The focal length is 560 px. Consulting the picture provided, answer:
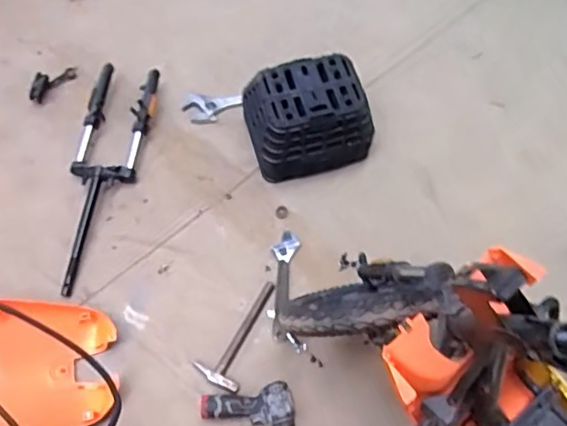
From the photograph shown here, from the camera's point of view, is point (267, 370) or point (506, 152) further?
point (506, 152)

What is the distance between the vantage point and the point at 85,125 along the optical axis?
1.600 metres

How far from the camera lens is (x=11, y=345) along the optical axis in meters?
1.248

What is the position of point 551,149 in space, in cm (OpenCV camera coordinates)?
(91.2, -21.4, 192.2)

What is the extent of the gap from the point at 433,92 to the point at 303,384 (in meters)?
1.048

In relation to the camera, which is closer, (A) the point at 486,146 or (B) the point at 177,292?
(B) the point at 177,292

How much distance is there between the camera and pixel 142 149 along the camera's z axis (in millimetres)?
1602

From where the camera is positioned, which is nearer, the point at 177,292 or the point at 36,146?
the point at 177,292

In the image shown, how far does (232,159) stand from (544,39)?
1.219 meters

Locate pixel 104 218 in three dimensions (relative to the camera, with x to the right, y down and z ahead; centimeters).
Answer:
(-47.7, 1.6, 149.9)

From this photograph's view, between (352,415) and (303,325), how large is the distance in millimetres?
323

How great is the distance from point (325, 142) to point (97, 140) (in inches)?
25.57

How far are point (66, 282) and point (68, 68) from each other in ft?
2.254

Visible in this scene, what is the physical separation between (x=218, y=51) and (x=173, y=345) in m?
0.897

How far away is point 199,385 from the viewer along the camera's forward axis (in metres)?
1.278

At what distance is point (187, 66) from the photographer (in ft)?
5.534

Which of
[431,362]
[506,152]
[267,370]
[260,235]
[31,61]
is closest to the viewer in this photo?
[431,362]

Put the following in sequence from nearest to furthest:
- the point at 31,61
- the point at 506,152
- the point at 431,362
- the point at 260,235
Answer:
the point at 431,362 → the point at 260,235 → the point at 31,61 → the point at 506,152

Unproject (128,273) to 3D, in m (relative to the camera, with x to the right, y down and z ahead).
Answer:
(-0.394, 0.153, 1.426)

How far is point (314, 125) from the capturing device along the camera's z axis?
4.669ft

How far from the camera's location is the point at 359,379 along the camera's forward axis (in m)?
1.298

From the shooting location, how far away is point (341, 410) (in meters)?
1.270

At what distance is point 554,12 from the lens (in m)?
2.013
